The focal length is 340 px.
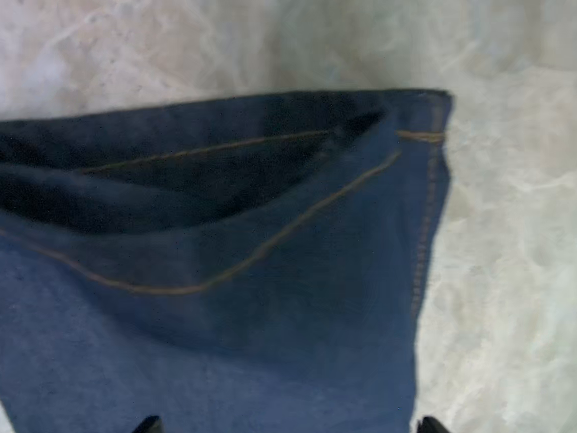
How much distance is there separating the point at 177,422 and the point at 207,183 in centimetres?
9.4

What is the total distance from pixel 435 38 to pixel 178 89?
0.299 feet

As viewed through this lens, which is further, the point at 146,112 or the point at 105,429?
the point at 105,429

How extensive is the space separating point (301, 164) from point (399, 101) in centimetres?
4.3

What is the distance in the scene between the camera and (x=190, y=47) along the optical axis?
98 millimetres

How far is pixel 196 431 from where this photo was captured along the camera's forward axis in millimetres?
140

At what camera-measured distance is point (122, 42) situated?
0.302 feet

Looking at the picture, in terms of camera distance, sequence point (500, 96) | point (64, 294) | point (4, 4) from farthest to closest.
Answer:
point (500, 96)
point (64, 294)
point (4, 4)

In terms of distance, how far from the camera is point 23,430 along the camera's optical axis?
0.370ft

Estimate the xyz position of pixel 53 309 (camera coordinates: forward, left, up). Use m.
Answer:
(0.103, 0.072, -0.027)

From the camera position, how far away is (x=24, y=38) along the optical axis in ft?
0.28

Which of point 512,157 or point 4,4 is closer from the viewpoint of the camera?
point 4,4

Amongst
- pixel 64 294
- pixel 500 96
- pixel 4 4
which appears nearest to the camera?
pixel 4 4

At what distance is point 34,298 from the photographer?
10.0 cm

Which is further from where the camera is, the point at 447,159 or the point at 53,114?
the point at 447,159

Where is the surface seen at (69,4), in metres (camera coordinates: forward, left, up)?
(0.086, 0.053, 0.048)

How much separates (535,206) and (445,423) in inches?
5.62

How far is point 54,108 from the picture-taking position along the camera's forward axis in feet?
0.30

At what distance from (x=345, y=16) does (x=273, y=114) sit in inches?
1.44

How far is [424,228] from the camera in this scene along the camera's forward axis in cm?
15.2

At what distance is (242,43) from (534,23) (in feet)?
0.39

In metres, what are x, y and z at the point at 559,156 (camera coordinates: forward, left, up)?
(0.171, -0.135, 0.027)

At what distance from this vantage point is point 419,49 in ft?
0.41
